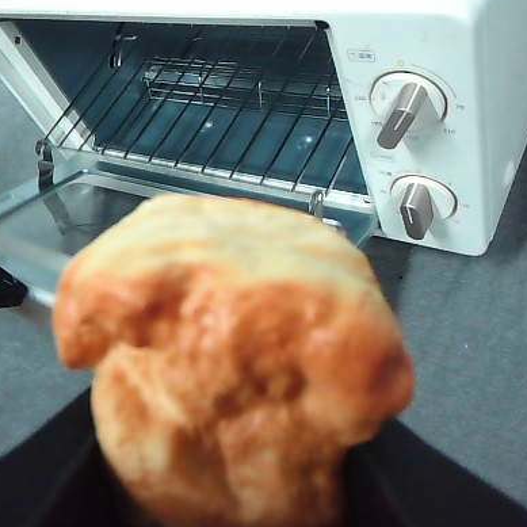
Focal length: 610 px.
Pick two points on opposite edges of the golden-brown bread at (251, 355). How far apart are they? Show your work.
Real span: about 4.3 cm
Edges: (96, 427), (383, 296)
Span in pixels = sqrt((383 - 96)^2 + (427 - 296)^2) = 315 px
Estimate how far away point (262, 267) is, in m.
0.08
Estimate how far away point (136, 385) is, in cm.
7.9
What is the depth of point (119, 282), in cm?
7.8
